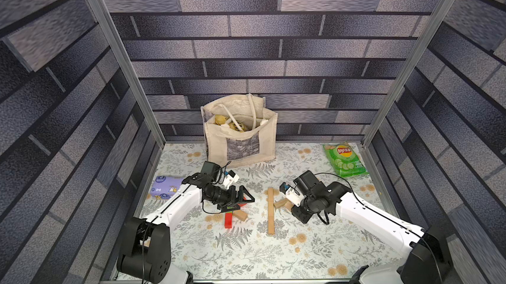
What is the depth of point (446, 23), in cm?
75.4
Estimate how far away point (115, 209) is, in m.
0.856
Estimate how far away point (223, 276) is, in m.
0.797
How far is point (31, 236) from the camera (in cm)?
53.4
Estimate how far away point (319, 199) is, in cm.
59.6
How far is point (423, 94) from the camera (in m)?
0.850
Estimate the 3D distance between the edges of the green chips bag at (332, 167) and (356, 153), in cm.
14.9
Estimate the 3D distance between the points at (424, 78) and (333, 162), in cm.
49.4
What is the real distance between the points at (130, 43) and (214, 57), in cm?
33.1
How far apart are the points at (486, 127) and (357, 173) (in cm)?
50.1
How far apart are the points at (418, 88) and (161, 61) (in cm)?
108.1
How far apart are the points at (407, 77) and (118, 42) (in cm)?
120.8
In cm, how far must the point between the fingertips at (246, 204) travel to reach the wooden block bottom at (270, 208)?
18.1
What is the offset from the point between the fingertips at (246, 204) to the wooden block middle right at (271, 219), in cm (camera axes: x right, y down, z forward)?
10.6, 8.9, 10.2
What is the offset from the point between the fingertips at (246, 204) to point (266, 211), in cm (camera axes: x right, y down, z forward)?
8.7, 5.9, 13.0
